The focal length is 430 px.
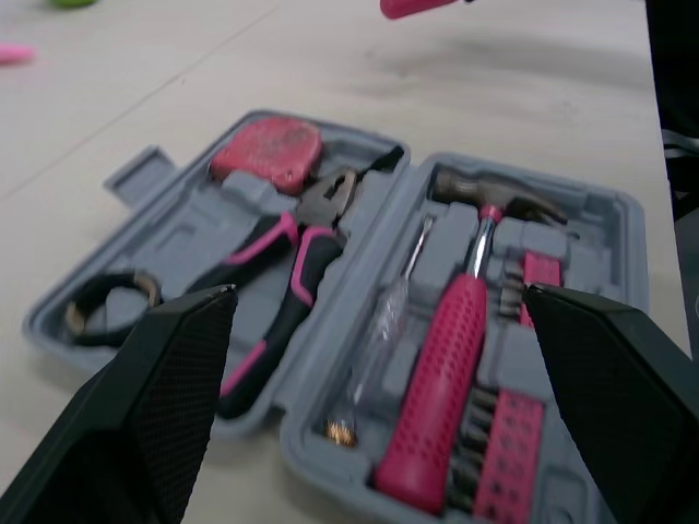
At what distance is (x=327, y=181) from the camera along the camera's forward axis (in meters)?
0.25

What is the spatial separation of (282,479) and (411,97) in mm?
291

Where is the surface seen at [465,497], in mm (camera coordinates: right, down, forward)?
(38, 78, 141)

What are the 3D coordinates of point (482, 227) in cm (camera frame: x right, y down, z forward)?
(6.9, -1.9, 22.4)

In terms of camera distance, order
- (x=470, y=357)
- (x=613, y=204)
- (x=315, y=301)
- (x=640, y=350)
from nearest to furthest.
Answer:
(x=640, y=350)
(x=470, y=357)
(x=315, y=301)
(x=613, y=204)

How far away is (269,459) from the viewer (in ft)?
0.53

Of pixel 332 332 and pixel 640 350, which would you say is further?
pixel 332 332

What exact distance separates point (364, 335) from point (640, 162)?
0.24 metres

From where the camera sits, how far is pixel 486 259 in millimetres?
212

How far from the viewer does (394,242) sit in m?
0.21

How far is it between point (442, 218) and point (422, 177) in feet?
0.11

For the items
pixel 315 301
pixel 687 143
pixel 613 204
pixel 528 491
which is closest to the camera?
pixel 528 491

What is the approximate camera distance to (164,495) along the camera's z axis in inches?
2.57

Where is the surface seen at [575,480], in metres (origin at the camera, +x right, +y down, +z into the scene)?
(0.078, 0.075, 0.147)

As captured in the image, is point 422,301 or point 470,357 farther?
point 422,301

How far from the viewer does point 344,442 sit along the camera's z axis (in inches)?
5.98

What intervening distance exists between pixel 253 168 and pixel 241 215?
1.30 inches

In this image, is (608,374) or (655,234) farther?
(655,234)

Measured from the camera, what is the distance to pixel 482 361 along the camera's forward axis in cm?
17.3

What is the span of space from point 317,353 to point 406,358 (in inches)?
1.46

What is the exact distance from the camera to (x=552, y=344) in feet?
0.30

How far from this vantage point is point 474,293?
191mm

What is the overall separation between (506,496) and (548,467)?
0.89 inches
